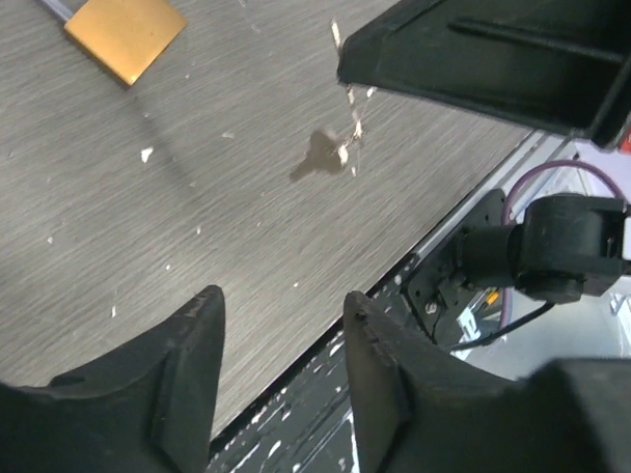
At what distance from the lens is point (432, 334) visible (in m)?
0.440

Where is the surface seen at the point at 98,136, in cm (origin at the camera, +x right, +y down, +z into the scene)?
(-14.0, -6.4, 28.0)

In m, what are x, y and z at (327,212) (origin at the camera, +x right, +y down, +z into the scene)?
(0.010, -0.021, 0.387)

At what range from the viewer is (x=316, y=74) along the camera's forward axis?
392 millimetres

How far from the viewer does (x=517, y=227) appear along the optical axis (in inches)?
16.67

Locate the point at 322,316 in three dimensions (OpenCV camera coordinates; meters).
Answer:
(0.005, 0.067, 0.373)

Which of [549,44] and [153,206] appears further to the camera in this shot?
[153,206]

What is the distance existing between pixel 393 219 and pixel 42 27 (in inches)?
12.43

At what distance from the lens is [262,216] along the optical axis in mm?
347

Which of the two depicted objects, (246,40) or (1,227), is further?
(246,40)

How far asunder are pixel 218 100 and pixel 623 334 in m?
0.712

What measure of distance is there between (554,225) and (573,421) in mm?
383

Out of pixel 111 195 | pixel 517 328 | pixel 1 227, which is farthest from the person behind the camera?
pixel 517 328

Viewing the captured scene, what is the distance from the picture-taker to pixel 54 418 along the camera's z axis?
0.044 m

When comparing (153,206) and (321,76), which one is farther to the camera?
(321,76)

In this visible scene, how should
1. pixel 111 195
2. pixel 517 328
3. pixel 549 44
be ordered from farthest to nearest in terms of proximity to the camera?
pixel 517 328, pixel 111 195, pixel 549 44

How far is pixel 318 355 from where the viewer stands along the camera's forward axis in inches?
14.48

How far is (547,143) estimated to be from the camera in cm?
61.7

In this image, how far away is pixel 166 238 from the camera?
30.1 centimetres

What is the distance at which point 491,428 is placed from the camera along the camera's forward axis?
1.91 inches

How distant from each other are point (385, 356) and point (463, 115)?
18.91 inches

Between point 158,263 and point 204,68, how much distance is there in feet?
0.487

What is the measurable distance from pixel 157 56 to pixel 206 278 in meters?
0.154
